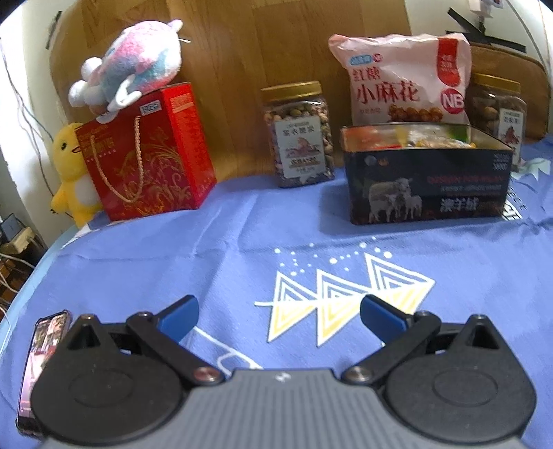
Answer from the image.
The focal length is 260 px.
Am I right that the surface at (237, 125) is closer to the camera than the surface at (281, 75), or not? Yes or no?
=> No.
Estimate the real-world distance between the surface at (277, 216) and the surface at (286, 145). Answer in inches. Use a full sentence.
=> Measured point to point, the surface at (277, 216) and the surface at (286, 145) are 4.4 in apart.
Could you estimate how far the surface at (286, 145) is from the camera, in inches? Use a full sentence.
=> The estimated depth of the surface at (286, 145) from the camera is 13.9 in.
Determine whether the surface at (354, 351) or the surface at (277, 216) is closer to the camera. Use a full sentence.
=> Comparing the surface at (354, 351) with the surface at (277, 216), the nearer to the camera is the surface at (354, 351).
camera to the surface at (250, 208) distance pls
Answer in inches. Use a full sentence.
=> Relative to the camera, the surface at (250, 208) sits at a depth of 13.5 in.
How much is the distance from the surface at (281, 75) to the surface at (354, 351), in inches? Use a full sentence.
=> Taking depth into account, the surface at (281, 75) and the surface at (354, 351) are 16.4 in apart.
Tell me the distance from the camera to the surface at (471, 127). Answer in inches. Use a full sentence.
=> Relative to the camera, the surface at (471, 127) sits at a depth of 10.9 in.
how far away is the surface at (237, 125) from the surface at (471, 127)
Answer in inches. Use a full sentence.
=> distance from the surface at (471, 127) to the surface at (237, 125) is roughly 15.5 in
